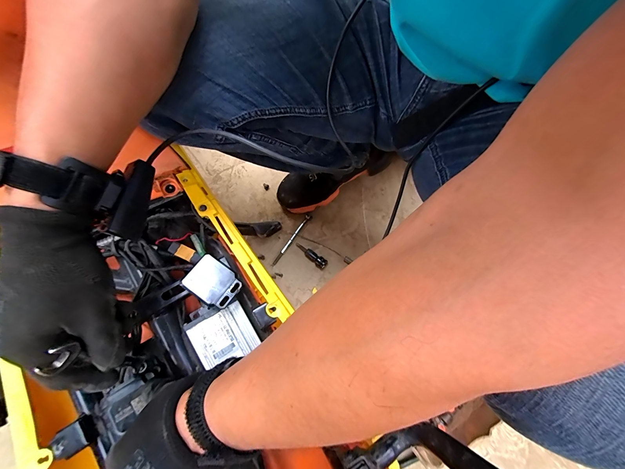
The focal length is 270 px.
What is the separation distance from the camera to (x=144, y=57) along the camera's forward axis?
188 mm

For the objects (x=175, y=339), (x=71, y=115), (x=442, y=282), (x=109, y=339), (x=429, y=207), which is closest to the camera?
(x=442, y=282)

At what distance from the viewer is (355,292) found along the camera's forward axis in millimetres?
101

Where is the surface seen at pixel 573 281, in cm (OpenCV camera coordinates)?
(5.9, 1.1, 6.1)

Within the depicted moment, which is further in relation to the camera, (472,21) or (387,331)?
(472,21)

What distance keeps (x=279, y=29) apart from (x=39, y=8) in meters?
0.181

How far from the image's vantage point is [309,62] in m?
0.290

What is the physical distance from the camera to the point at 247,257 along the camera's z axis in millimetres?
344

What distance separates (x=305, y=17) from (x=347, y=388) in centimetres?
33.3

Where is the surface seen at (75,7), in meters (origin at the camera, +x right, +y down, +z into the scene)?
(-0.143, -0.136, 0.162)

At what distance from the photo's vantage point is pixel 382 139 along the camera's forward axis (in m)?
0.399

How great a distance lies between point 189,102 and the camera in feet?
0.829

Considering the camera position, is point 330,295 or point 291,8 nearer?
point 330,295

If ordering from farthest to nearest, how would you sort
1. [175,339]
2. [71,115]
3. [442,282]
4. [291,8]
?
[175,339] → [291,8] → [71,115] → [442,282]

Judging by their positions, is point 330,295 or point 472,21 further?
point 472,21

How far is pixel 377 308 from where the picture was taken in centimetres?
8.9

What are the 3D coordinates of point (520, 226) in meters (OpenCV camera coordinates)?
(0.054, -0.002, 0.070)

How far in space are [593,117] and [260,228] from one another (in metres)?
0.535

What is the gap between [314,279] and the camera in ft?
1.867

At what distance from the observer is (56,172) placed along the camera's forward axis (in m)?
0.176

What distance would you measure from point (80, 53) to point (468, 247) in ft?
0.783

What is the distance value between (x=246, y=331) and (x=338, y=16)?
0.371 meters

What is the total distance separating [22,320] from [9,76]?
0.198 metres
